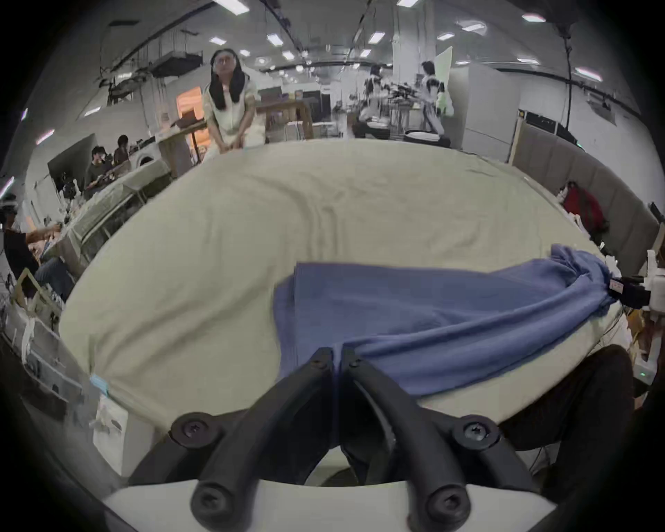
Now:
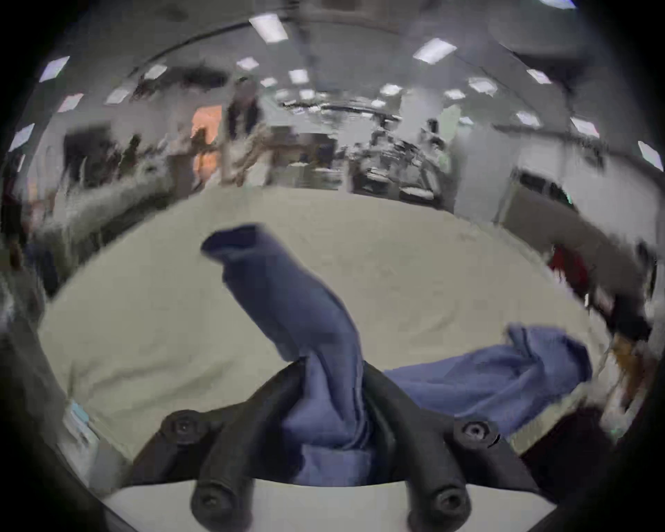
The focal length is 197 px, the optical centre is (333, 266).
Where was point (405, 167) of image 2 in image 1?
[406, 112]
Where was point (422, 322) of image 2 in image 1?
[446, 240]
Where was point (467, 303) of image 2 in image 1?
[488, 225]
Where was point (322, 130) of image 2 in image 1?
[312, 87]
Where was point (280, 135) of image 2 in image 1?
[271, 96]
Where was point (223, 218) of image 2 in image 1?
[227, 177]
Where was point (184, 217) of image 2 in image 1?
[188, 187]
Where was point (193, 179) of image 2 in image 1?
[191, 155]
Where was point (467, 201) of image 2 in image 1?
[474, 144]
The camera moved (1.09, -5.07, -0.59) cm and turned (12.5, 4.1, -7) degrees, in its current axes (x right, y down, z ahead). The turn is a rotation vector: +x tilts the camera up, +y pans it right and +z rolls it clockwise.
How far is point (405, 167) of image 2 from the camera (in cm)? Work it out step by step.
Same point in image 1: (406, 112)
Lens distortion: too large to triangulate
Estimated depth ≈ 342.7 cm
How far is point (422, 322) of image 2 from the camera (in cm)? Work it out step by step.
Same point in image 1: (446, 240)
Lens distortion: too large to triangulate
Estimated depth ≈ 29.3 cm
